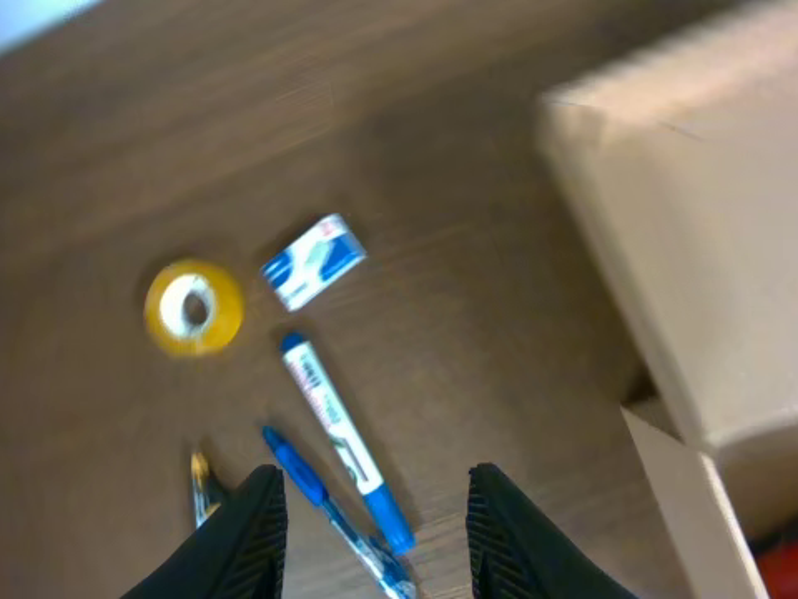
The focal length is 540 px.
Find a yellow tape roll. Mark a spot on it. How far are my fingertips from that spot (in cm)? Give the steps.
Where the fingertips would meet: at (377, 492), depth ≈ 9.5 cm
Yellow tape roll: at (195, 297), depth ≈ 34.0 cm
Ahead = object depth − fingertip depth = 34.0 − 9.5 = 24.5 cm
Right of the fingertips ≈ -11.8 cm
Down from the fingertips ≈ -3.7 cm
Total distance = √(ahead² + right² + down²) = √(24.5² + (-11.8)² + (-3.7)²) = 27.4 cm
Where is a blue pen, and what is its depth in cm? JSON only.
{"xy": [379, 563], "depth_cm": 31.1}
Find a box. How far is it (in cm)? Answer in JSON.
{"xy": [727, 147], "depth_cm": 22.2}
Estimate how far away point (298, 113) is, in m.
0.335
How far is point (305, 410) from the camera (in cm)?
32.9
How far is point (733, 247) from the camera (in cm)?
21.3
